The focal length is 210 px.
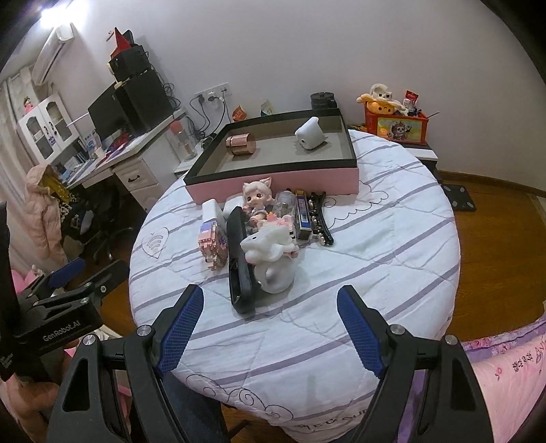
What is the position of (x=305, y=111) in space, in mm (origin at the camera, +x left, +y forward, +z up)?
(-83, 413, 275)

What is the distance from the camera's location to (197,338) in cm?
21.1

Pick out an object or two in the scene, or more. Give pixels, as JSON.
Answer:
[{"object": "white ring-shaped figurine", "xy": [271, 259]}]

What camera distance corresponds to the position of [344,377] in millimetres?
151

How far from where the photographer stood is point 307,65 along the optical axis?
0.856 m

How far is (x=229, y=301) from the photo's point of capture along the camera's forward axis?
23.5 centimetres

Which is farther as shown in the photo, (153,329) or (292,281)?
(292,281)

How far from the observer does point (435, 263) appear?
0.616 ft

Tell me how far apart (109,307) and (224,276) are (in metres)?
1.543

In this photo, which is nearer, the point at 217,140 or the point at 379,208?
the point at 379,208

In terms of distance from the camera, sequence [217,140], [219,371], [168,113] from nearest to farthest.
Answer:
[219,371] → [217,140] → [168,113]

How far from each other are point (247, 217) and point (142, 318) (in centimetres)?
21.6

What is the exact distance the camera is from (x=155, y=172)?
1025 mm

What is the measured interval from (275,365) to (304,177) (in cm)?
24.0

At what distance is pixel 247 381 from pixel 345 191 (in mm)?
275

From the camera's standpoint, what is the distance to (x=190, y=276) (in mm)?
271

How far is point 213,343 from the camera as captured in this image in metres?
0.203

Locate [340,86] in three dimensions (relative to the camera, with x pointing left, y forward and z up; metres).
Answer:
(-0.398, 0.912, 0.822)
